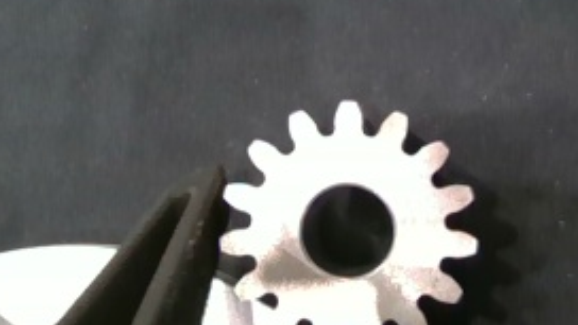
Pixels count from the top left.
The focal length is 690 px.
straight-line distance the surface at <258, 13> to the surface at <402, 52>	2.9 centimetres
the surface at <440, 43> depth from viewpoint	13.4 centimetres
the surface at <460, 7> to the surface at <188, 181> dist	6.4 centimetres
the surface at <292, 81> depth value	13.9 centimetres
the surface at <258, 13> range from camera	14.0 centimetres
